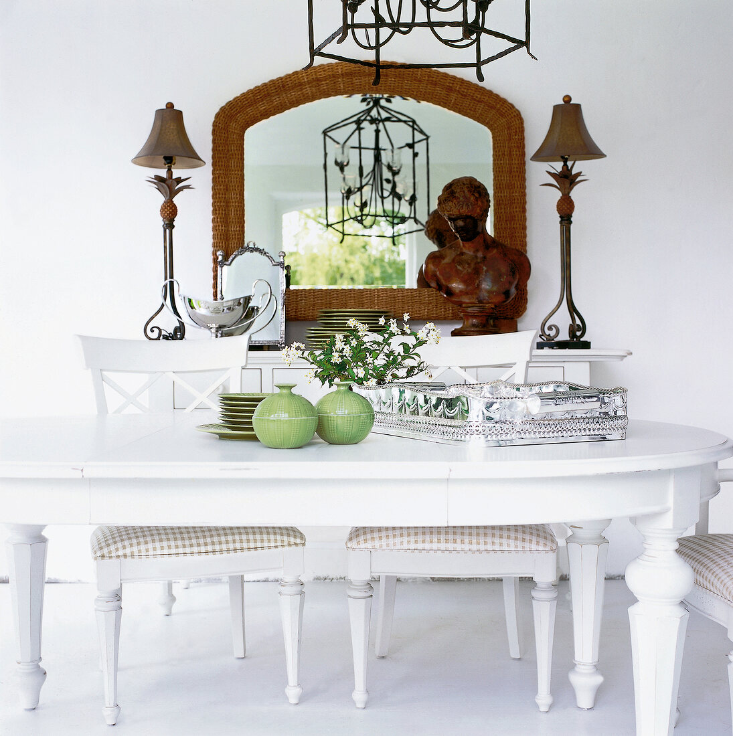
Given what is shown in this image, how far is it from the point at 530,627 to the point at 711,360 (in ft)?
4.47

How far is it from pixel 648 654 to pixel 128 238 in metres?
2.50

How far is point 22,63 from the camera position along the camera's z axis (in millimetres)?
3113

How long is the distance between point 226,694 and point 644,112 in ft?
8.66

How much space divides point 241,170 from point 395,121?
0.65 meters

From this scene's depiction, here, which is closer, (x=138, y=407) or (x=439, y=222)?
(x=138, y=407)

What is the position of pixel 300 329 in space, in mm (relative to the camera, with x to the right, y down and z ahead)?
(-266, -156, 3145)

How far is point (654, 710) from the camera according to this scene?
1.37 m

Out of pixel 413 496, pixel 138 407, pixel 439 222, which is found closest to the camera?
pixel 413 496

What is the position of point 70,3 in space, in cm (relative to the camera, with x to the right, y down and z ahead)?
(-118, -146, 311)

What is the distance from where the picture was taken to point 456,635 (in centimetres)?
246

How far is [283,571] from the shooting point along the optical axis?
185 centimetres

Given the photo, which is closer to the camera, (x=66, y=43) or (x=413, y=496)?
(x=413, y=496)

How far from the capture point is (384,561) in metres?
1.81

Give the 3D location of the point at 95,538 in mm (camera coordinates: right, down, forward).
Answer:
(-621, 390, 1779)

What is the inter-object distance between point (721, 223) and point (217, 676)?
8.33 feet

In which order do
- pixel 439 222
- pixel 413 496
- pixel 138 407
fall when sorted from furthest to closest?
pixel 439 222, pixel 138 407, pixel 413 496

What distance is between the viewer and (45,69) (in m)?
3.12

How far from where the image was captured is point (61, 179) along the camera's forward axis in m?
3.12

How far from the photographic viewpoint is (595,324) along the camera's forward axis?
10.3ft

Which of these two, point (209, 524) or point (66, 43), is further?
point (66, 43)

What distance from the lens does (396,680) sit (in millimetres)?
2098

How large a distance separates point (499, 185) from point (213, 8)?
1.36 metres
